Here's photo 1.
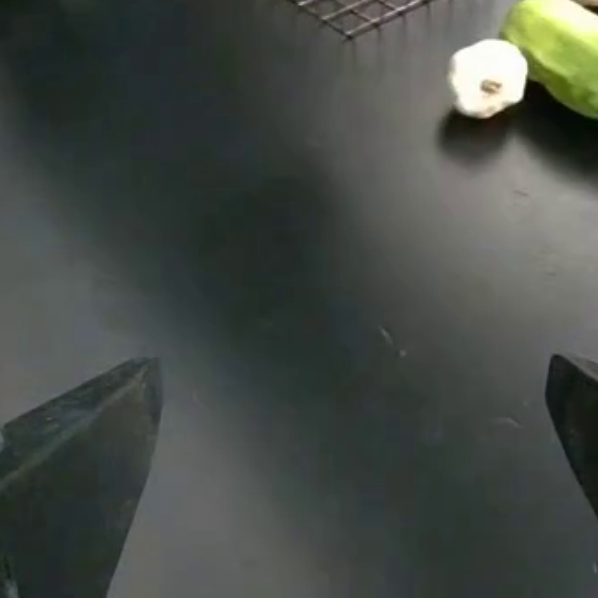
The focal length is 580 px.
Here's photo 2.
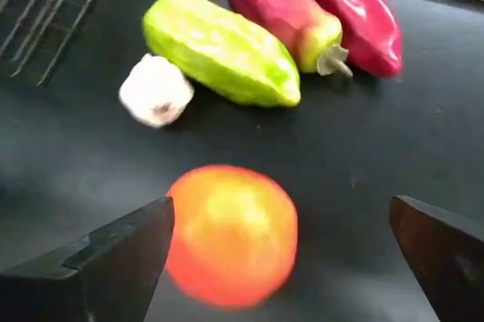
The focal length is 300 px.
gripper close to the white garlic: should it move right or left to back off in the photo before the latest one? Left.
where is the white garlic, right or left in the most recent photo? Left.
